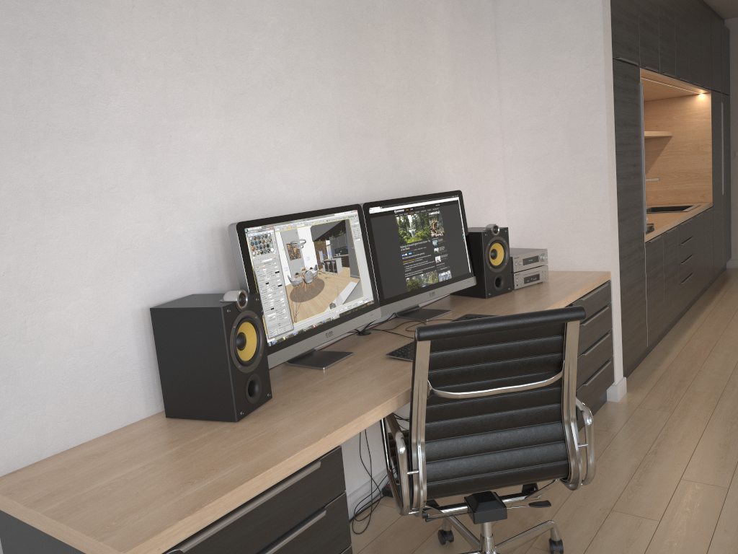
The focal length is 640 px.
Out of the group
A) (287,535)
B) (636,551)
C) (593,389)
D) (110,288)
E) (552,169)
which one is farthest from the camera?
(552,169)

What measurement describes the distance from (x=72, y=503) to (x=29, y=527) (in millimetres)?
114

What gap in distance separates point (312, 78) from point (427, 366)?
50.5 inches

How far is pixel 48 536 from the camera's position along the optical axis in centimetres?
134

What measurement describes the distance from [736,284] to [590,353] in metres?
4.01

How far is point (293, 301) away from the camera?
2115 mm

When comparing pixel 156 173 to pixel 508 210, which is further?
pixel 508 210

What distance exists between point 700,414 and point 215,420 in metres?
2.69

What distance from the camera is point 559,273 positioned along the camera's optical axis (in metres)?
3.63

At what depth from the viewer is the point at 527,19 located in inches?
140

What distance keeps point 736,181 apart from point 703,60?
1987mm

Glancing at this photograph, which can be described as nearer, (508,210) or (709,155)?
(508,210)

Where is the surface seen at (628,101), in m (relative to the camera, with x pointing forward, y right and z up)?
(3.74, 1.52, 1.03)

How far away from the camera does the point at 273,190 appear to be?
7.45 ft

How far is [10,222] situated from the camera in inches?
61.4

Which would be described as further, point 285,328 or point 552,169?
point 552,169

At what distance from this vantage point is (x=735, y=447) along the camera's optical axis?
2.95 m

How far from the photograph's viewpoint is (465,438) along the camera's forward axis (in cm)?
183

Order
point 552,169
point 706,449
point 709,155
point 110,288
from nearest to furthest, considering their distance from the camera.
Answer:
point 110,288, point 706,449, point 552,169, point 709,155

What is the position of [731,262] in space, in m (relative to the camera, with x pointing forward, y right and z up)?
(7.22, 4.10, 0.17)

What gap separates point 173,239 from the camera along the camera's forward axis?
1935 millimetres

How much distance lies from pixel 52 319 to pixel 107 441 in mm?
356

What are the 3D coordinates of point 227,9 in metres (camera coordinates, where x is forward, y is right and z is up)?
(2.09, -0.46, 0.88)
